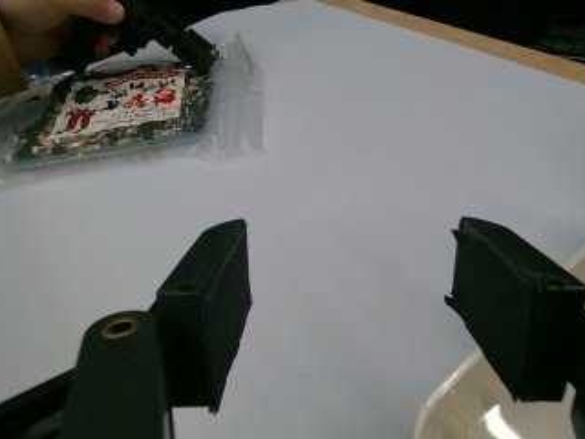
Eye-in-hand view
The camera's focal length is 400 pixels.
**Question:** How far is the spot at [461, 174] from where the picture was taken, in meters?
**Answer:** Estimated at 0.281 m.

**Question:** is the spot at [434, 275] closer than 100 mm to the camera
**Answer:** no

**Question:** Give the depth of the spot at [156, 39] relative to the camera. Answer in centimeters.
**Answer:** That's 39.2 cm.

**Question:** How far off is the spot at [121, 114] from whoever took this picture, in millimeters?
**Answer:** Roughly 374 mm.

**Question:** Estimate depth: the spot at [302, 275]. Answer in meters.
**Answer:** 0.242 m, roughly.

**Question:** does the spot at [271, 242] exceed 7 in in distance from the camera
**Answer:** yes

